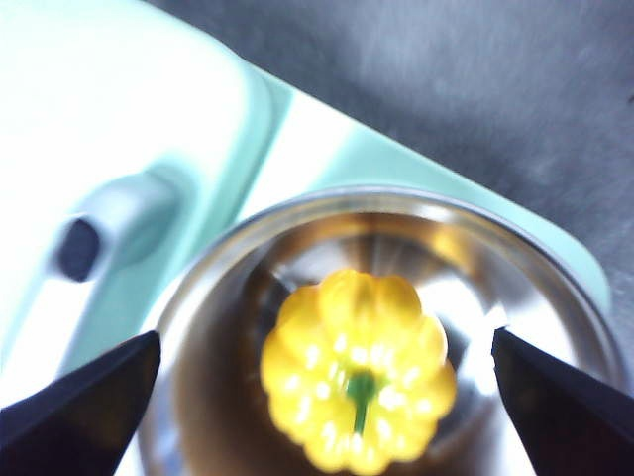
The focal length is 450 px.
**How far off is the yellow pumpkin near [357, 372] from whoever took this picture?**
16.6 centimeters

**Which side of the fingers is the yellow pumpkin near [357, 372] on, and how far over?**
right: 1.1 centimeters

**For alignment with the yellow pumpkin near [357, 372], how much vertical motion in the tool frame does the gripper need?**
down: 3.5 centimeters

